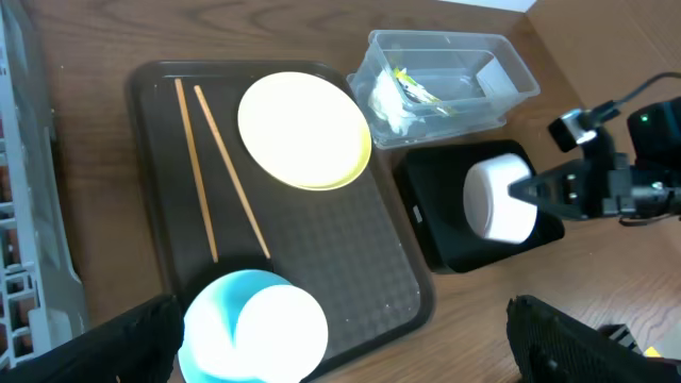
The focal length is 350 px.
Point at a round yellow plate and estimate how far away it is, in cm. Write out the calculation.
Location: (303, 128)
Opposite edges: (253, 84), (356, 178)
Size in pixels = √((356 - 253)² + (178 - 84)²) = 139 px
Physical size ≈ 18.6 cm
Distance = focal length × physical size / size in pixels = 350 × 18.6 / 139 = 46.8 cm
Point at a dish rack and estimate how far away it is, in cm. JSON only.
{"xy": [44, 310], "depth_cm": 21.9}
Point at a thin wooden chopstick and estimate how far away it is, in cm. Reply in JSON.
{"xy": [197, 88], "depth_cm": 44.1}
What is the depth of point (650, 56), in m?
0.757
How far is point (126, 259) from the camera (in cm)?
33.7
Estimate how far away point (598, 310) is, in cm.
57.3
